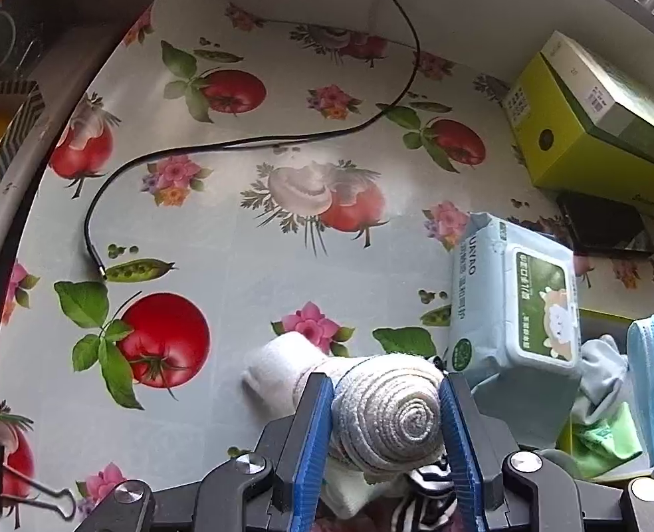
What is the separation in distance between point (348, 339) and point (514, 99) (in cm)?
38.0

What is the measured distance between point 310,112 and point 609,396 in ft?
1.243

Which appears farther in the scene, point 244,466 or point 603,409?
point 603,409

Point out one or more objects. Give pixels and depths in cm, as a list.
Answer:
- tablecloth (226, 208): 32.0 cm
- rolled grey sock (392, 421): 10.9 cm

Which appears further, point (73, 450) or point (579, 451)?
point (579, 451)

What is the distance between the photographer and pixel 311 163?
0.359 m

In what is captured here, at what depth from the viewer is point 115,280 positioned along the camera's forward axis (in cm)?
27.5

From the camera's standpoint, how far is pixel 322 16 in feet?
1.448

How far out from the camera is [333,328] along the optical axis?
294 mm

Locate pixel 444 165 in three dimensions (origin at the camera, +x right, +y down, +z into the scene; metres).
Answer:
(0.119, -0.103, 0.397)

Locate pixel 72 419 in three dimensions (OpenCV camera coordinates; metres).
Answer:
(-0.178, 0.101, 0.225)

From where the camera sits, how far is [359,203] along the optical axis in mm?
350

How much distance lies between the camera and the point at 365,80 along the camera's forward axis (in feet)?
1.423

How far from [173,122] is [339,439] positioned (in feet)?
1.088

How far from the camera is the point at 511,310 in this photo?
0.837 feet

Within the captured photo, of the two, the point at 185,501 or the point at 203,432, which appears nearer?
the point at 185,501

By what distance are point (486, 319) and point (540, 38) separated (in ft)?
1.317

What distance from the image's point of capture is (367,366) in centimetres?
12.2
